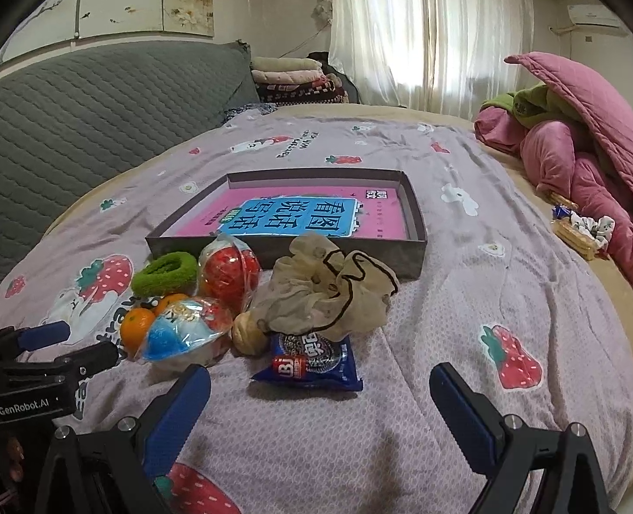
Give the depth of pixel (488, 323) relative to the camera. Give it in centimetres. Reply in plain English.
Pixel (488, 323) is at a depth of 18.0 centimeters.
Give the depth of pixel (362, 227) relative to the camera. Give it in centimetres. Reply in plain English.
Pixel (362, 227) is at a depth of 30.5 centimeters.
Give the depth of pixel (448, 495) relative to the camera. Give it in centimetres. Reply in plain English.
Pixel (448, 495) is at a depth of 9.1 centimeters.
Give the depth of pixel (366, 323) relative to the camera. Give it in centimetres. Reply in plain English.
Pixel (366, 323) is at a depth of 16.9 centimeters.
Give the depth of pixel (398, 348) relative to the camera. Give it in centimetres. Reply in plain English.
Pixel (398, 348) is at a depth of 17.7 centimeters.
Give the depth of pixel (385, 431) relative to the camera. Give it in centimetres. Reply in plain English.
Pixel (385, 431) is at a depth of 12.9 centimeters.
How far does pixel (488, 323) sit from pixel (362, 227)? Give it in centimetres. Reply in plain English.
The straight-line distance between pixel (362, 227) and pixel (488, 323) is 17.4 centimeters.
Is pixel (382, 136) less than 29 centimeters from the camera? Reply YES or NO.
NO
